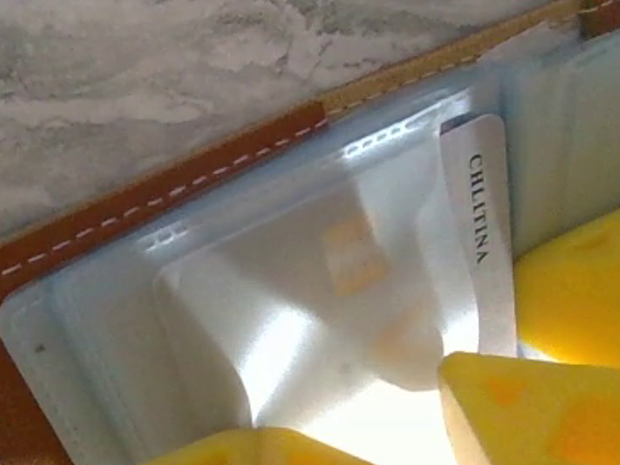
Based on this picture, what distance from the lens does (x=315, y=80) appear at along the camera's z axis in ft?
0.287

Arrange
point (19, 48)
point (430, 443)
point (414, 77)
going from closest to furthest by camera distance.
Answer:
point (19, 48) < point (414, 77) < point (430, 443)

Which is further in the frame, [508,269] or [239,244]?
[508,269]

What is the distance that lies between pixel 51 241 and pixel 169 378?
0.024m

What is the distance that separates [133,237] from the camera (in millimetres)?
79

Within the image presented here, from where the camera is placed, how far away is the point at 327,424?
0.102 meters

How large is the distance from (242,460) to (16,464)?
30 mm

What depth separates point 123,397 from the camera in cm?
8.4

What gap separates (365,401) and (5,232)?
0.192 ft

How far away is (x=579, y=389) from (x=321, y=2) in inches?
2.20

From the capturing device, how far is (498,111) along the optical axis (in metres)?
0.100

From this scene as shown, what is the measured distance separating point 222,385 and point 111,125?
0.038m

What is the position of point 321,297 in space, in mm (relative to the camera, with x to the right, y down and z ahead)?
(1, 9, 93)

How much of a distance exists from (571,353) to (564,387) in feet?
0.108

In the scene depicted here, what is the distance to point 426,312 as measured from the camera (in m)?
0.104

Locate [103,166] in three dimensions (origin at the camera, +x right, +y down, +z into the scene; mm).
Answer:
(-25, -8, 78)

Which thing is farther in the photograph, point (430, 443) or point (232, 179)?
point (430, 443)

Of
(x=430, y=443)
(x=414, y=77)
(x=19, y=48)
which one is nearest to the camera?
(x=19, y=48)

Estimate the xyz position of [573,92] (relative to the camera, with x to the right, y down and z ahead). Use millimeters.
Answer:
(40, -21, 105)

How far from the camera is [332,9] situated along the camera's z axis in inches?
3.32

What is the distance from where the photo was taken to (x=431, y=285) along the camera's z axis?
0.103 metres

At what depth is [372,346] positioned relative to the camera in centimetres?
10.1

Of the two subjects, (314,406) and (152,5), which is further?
(314,406)
